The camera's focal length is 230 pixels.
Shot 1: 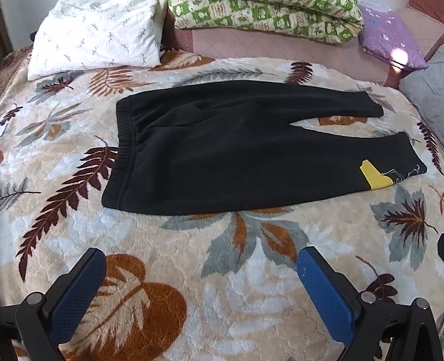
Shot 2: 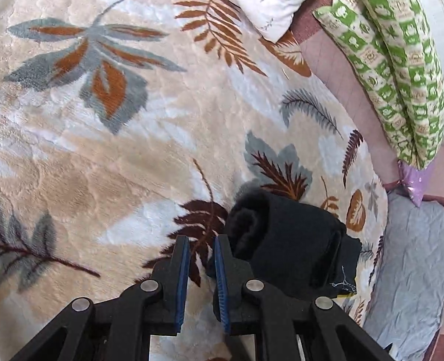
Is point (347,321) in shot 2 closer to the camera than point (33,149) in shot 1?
yes
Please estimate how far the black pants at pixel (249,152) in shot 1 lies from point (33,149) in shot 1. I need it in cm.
about 34.8 cm
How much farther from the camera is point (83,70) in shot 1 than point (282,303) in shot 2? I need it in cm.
38.7 cm
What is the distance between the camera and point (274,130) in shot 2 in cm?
about 29.5 cm
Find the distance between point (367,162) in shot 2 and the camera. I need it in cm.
about 57.9 cm
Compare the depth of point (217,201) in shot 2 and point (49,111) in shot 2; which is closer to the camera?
point (49,111) in shot 2
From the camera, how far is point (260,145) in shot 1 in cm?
about 29.2 cm
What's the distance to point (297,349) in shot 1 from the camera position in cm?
about 15.3 cm
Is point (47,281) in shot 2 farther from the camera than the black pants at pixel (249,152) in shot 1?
no
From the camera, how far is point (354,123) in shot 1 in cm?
about 38.0 cm
